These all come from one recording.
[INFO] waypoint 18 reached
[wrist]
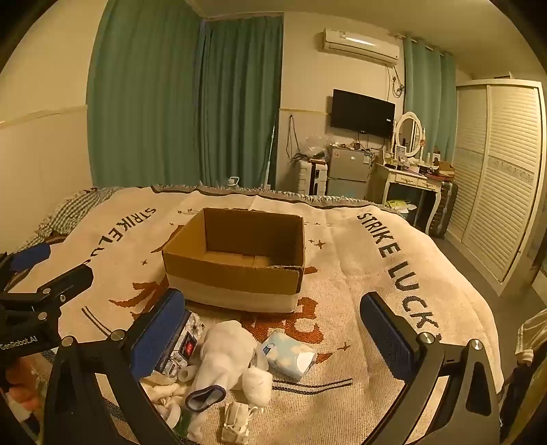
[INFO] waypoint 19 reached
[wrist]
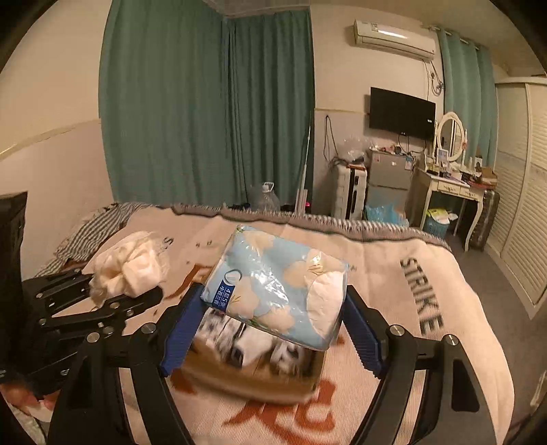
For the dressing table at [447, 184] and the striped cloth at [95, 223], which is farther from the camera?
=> The dressing table
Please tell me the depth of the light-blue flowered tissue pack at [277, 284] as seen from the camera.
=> 10.1 cm
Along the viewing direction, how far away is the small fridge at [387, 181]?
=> 159.5 cm
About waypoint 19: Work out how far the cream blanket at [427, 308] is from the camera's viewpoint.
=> 28.3 cm
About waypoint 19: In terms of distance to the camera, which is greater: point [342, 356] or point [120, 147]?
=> Point [120, 147]
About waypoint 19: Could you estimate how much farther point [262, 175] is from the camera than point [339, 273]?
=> 220.5 cm
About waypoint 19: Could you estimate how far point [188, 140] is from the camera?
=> 147.0 cm
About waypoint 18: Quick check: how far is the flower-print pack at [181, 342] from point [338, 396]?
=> 20.1 cm
